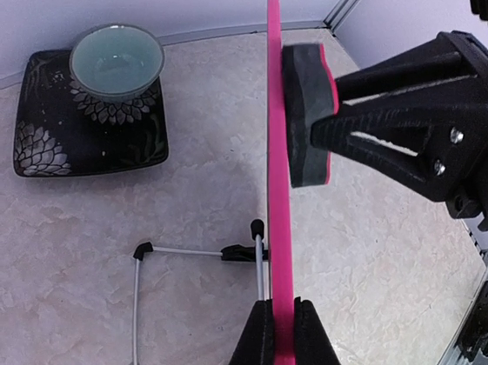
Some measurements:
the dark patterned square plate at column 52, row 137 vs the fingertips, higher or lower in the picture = Higher.
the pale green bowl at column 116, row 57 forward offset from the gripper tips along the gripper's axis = 0.314 meters.
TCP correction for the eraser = Right by 0.010 meters, up by 0.049 meters.
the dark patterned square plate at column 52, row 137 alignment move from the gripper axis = Left by 0.273 meters, down by 0.020 meters.
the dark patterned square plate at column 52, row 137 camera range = 0.300 meters.
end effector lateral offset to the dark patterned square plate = Left by 0.273 meters.
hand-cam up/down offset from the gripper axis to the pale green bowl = Up by 0.055 meters.
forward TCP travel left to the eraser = 0.055 meters.
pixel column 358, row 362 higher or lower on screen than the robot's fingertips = Lower.
